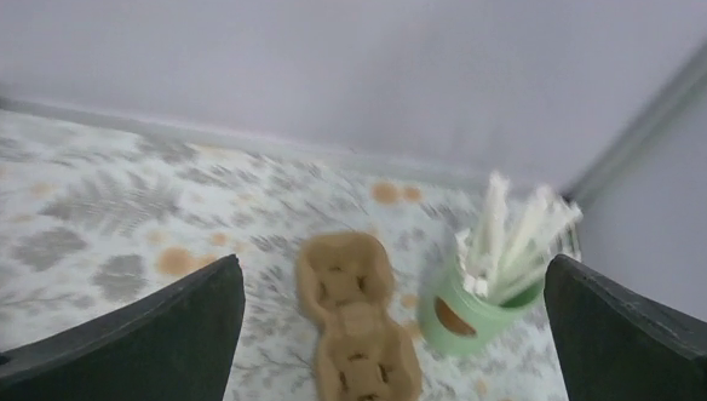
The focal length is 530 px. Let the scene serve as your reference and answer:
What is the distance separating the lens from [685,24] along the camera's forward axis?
1.793 feet

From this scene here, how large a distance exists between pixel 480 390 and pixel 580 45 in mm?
424

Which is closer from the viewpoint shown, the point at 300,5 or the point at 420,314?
the point at 300,5

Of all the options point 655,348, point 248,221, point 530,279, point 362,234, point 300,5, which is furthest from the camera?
point 248,221

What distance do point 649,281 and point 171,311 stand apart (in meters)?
0.659

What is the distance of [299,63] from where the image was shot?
642 millimetres

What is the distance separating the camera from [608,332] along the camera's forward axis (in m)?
0.100

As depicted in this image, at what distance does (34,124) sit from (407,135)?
496mm

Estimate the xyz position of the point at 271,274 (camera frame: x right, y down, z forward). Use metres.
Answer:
(-0.100, 0.091, 0.658)

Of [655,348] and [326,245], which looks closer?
[655,348]

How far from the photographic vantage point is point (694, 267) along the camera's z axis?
553 millimetres

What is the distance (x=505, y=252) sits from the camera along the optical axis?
0.540 meters

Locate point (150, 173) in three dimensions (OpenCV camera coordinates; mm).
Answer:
(-264, -35, 708)

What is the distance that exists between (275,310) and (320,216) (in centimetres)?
14.4

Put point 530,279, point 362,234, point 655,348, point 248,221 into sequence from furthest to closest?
point 248,221 → point 362,234 → point 530,279 → point 655,348

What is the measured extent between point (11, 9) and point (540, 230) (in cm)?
63.1

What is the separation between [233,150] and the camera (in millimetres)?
748

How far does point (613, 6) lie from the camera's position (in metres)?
0.537

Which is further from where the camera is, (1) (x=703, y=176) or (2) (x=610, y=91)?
(2) (x=610, y=91)

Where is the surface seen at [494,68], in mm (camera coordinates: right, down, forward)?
(172, -160, 623)

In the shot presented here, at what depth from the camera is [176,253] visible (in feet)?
2.144

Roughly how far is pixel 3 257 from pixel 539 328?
0.651 m

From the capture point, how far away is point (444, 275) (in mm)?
562
